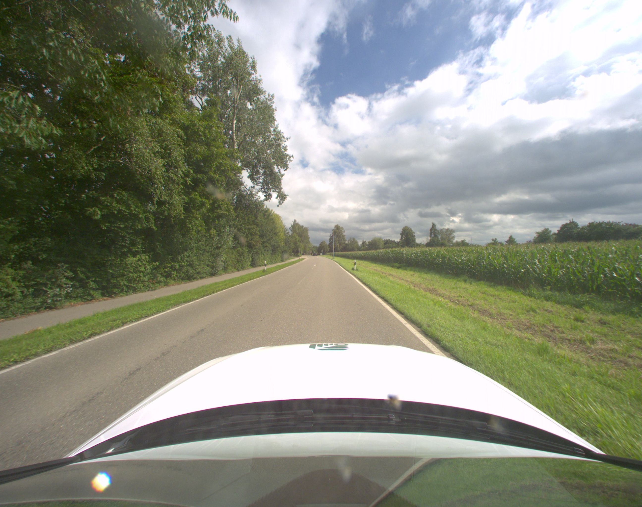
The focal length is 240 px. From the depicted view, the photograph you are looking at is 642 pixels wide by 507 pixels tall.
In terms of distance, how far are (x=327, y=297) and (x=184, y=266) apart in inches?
513

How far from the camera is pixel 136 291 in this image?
1256 cm

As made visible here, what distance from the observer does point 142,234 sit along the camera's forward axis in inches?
505

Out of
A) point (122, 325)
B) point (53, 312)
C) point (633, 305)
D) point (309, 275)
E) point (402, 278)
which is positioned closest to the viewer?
point (122, 325)

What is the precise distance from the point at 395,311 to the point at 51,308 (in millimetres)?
12122

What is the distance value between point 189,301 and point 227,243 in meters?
15.6

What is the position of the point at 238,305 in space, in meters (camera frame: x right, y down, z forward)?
(-2.62, 1.60, 7.24)

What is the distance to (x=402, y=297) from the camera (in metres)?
7.93

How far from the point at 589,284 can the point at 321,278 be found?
11081 mm

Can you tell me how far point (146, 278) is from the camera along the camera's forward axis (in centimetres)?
1265

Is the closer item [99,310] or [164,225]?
[99,310]

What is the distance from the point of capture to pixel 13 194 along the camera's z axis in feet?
26.0

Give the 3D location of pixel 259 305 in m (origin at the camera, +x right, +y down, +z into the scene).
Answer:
(-2.00, 1.60, 7.25)

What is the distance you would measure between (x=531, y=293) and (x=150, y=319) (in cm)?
1227

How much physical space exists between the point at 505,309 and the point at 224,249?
769 inches

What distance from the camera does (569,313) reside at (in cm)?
640

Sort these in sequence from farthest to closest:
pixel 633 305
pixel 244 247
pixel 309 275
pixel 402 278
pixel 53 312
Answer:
pixel 244 247 > pixel 309 275 > pixel 402 278 > pixel 53 312 > pixel 633 305

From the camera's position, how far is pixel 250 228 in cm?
2993

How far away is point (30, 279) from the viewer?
8.21 m

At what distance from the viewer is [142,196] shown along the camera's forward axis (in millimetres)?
12703

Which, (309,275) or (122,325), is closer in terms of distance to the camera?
(122,325)

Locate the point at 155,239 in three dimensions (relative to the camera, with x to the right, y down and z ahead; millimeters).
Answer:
(-9401, -669, 13263)

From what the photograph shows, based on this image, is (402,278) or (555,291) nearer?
(555,291)
